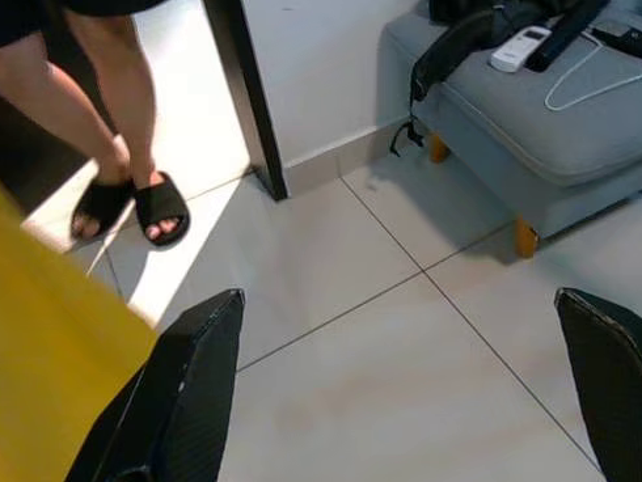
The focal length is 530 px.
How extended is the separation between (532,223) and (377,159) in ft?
1.627

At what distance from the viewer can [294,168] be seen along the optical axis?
1.227 m

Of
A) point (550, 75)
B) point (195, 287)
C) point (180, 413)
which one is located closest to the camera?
point (180, 413)

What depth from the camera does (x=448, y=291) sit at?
104.8 centimetres

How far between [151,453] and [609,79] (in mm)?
964

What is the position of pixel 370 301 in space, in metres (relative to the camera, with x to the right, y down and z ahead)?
(0.097, 0.121, 1.058)

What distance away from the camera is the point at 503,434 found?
2.783ft

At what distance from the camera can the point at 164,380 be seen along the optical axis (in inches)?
3.23

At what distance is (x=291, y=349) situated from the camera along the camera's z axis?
39.60 inches

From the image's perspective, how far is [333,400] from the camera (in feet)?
3.029

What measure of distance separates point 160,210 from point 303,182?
330 millimetres

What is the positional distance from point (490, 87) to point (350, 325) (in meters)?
0.498

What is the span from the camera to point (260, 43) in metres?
0.984

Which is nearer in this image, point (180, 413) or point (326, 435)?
point (180, 413)

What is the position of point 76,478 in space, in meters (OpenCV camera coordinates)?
(-0.032, 0.031, 0.073)

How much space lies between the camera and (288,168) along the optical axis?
1.223m

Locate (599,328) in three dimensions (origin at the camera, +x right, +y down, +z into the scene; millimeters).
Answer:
(48, 15, 90)

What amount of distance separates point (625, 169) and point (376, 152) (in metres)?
0.575

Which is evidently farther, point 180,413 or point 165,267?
point 165,267

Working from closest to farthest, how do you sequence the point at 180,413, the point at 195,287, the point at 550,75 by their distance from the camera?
the point at 180,413
the point at 550,75
the point at 195,287

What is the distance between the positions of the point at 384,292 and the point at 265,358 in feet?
0.868

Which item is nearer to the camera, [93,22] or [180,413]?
[180,413]

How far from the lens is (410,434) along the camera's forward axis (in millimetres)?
868
